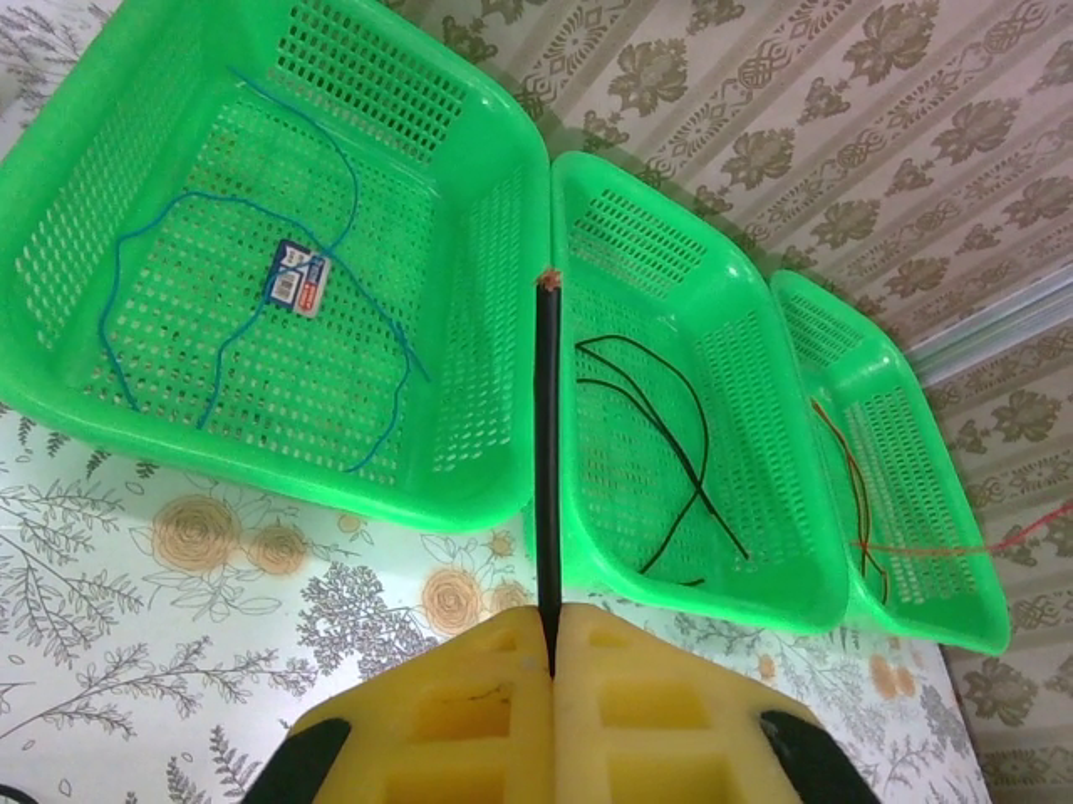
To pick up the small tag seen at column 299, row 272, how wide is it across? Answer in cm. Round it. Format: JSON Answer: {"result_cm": 3}
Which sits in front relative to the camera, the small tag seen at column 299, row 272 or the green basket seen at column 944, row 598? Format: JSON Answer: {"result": "small tag"}
